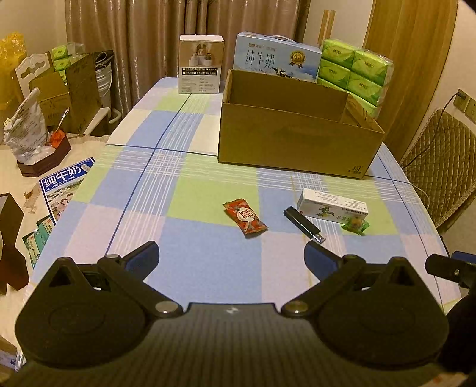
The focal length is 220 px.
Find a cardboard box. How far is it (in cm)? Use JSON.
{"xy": [276, 121], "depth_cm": 36.3}
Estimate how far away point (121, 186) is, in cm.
36.4
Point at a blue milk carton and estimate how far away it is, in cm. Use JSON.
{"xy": [278, 55], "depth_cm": 58.5}
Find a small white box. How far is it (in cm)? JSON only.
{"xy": [318, 204], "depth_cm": 34.3}
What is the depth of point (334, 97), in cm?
51.5
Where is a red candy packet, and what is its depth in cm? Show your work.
Location: (237, 208)
Endpoints: (231, 201), (257, 232)
Apparent size = √((257 − 231)² + (232 − 201)²) = 40 px
Physical size ≈ 6.3 cm
Distance = focal length × physical size / apparent size = 220 × 6.3 / 40 = 34.6 cm
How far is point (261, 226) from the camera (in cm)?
33.1
